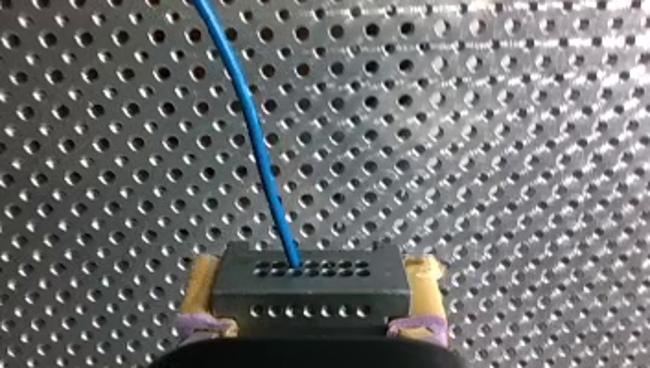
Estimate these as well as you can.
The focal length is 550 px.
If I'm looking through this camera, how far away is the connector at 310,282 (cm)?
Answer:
Around 11.4 cm.
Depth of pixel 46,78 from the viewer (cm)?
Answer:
Around 31.1 cm.
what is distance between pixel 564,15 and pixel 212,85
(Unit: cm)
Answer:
Around 20.5 cm.
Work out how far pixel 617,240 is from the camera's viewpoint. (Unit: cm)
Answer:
Around 37.4 cm.
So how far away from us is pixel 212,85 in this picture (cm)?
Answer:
Around 32.0 cm.
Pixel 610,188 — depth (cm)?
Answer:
Around 36.1 cm.
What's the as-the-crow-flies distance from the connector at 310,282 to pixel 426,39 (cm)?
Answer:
Around 23.9 cm.
